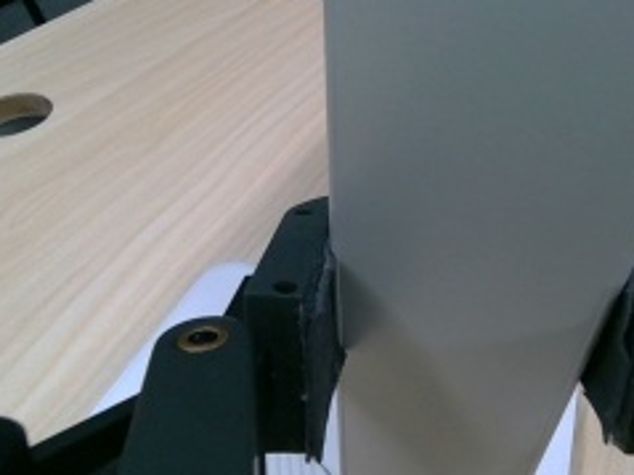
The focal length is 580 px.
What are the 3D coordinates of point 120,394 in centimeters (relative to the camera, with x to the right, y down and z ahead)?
(-7.8, 6.3, 24.9)

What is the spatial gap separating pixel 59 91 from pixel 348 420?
1.243 ft

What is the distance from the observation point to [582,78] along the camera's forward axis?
5.7 centimetres

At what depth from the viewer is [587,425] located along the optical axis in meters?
0.22

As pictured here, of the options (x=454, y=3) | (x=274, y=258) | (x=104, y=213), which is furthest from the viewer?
(x=104, y=213)

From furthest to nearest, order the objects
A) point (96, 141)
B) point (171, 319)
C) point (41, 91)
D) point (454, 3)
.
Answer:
point (41, 91)
point (96, 141)
point (171, 319)
point (454, 3)

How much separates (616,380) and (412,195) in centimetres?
4.0

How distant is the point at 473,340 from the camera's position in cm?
8.6

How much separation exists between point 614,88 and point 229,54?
41.5 cm

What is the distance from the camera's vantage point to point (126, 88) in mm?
415

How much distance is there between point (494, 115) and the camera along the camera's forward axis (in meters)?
0.06

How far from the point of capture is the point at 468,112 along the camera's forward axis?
6.4 centimetres

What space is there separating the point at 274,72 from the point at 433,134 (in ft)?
1.21

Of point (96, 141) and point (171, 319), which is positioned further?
point (96, 141)

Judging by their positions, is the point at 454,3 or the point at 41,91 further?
the point at 41,91

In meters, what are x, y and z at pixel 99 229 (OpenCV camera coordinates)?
(-0.111, -0.005, 0.319)

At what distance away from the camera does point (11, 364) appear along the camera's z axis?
0.867 feet

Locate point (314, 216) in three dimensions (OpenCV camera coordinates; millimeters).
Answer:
(0, -4, 99)

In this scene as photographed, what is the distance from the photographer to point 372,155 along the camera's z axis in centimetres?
7.3

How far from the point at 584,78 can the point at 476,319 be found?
0.04m

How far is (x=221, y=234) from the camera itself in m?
0.31

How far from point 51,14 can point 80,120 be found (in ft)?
5.67

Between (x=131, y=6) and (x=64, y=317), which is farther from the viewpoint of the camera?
(x=131, y=6)
